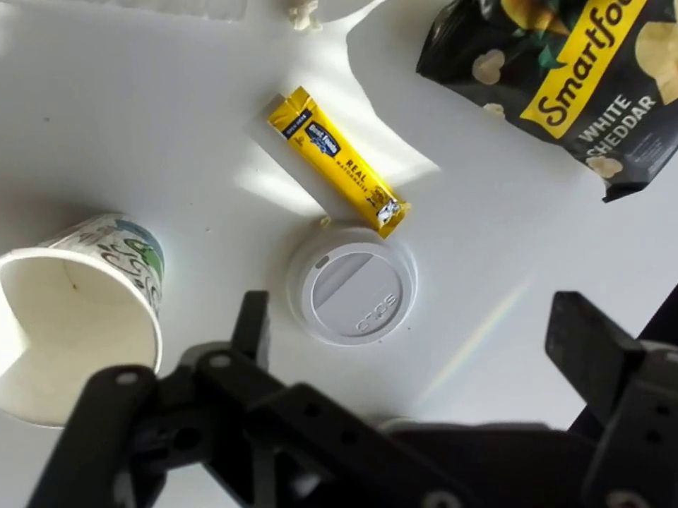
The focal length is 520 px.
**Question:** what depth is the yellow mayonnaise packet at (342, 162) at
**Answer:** ~32.2 cm

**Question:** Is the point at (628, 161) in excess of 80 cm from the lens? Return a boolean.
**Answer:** false

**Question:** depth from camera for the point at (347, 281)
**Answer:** ~35.5 cm

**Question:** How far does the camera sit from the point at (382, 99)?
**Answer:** ~32.4 cm

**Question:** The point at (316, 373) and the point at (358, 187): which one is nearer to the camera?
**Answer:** the point at (358, 187)

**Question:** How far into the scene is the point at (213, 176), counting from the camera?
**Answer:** ~32.1 cm

